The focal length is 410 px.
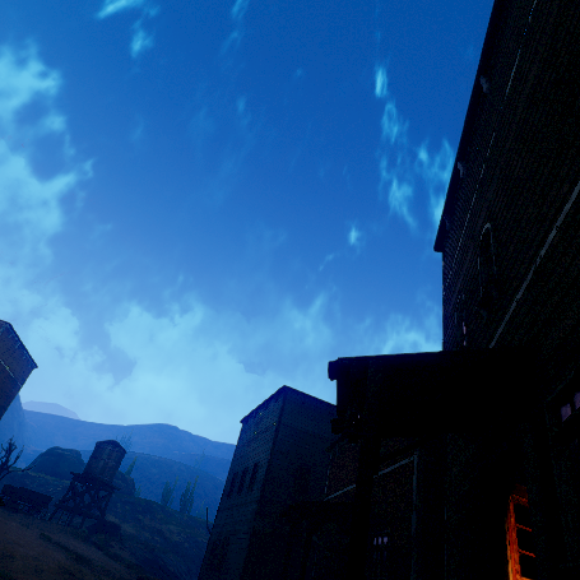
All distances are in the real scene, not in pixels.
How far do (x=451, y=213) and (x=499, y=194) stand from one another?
4.95 meters

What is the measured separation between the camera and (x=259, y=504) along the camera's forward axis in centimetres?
1986

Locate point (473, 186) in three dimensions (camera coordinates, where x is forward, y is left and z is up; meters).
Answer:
(9.27, -4.17, 2.33)

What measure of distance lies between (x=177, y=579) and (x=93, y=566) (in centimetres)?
1408

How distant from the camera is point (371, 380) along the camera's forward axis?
473cm

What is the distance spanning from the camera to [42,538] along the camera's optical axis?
22.6m

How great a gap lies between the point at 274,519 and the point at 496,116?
19.4 meters

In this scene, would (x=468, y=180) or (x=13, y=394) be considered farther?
(x=13, y=394)

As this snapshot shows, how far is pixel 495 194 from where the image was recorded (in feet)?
24.0

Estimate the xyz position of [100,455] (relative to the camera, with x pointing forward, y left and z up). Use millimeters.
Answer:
(32931, 15380, -13485)

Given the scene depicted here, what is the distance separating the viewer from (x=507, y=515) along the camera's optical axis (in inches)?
212

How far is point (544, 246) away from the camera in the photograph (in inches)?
188

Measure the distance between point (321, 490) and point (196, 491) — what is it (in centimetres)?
6385

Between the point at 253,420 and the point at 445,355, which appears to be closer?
the point at 445,355

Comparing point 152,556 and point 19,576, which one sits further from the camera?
point 152,556

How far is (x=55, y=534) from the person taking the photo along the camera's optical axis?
25954 mm

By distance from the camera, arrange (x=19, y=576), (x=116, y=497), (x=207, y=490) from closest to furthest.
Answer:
1. (x=19, y=576)
2. (x=116, y=497)
3. (x=207, y=490)

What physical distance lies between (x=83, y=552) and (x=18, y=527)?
13.7 feet

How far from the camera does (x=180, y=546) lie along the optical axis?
40548 mm

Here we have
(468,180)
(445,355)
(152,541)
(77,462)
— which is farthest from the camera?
(77,462)

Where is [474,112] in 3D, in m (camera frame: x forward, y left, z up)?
(9.66, -4.36, 4.16)

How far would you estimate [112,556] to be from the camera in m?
28.0

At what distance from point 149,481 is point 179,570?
4517cm
